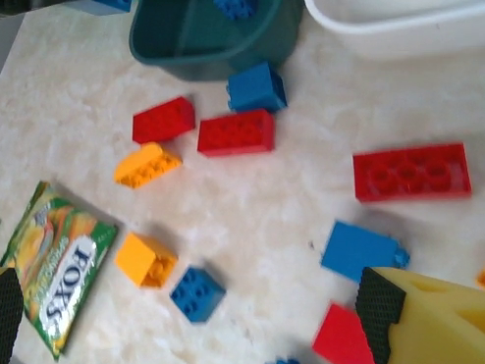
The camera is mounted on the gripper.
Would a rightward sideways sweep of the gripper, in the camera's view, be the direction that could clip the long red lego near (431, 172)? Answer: Yes.
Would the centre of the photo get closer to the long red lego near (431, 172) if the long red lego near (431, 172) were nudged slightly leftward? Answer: Yes.
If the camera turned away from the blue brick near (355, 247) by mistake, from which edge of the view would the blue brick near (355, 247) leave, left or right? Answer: Right.
